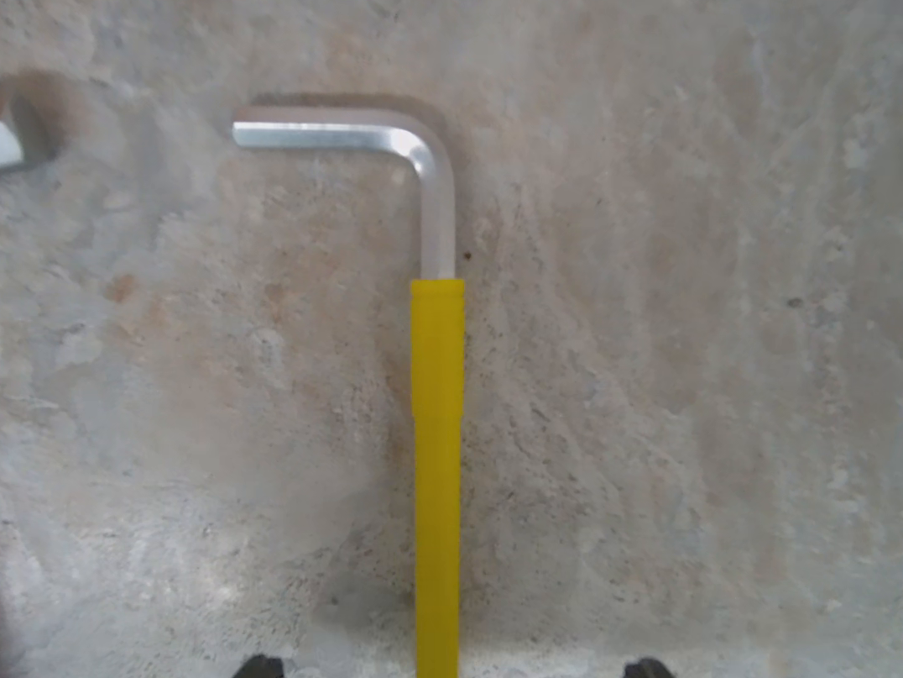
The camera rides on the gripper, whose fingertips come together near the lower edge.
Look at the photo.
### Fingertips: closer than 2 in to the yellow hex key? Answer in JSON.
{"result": false}

